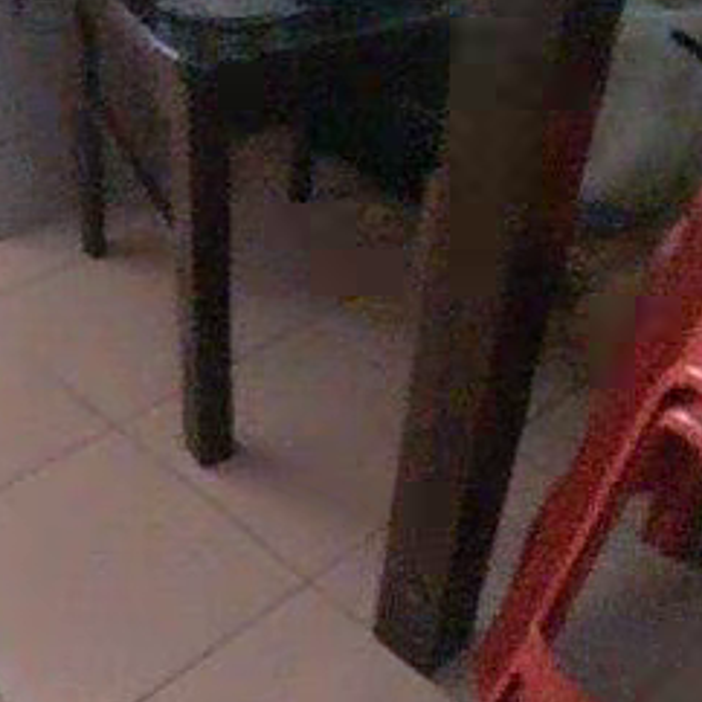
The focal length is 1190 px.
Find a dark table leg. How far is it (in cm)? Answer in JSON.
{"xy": [532, 59], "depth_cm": 61.7}
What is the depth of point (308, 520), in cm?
109.4
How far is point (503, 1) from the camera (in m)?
0.612
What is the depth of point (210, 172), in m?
0.948
